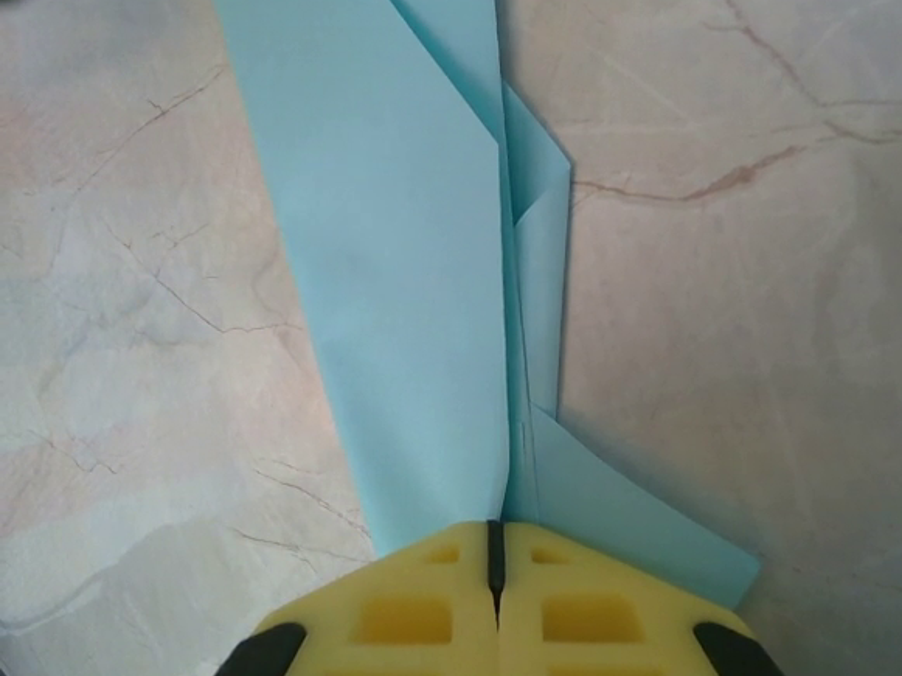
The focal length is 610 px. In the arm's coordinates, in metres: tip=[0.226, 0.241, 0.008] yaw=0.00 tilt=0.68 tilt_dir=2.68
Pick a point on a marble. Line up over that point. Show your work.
Marble: at (287, 364)
Spot straight below the gripper: (510, 549)
Error right in the image ~ -0.054 m
Error up in the image ~ 0.022 m
Image right, in the arm's axes = (cos(yaw), sin(yaw)) = (cos(0.00), sin(0.00)) = (1.000, 0.000)
Image up, in the arm's axes = (-sin(yaw), cos(yaw)) = (0.000, 1.000)
Move = error right * image right + error up * image up = -0.054 * (1.000, 0.000) + 0.022 * (0.000, 1.000) = (-0.054, 0.022) m
Goal = tip + move = (0.226, 0.241) + (-0.054, 0.022) = (0.172, 0.263) m
Length of the move = sqrt((-0.054)**2 + 0.022**2) = 0.058 m
Already lined up (within 0.02 m)? 0.058 >= 0.02, so no
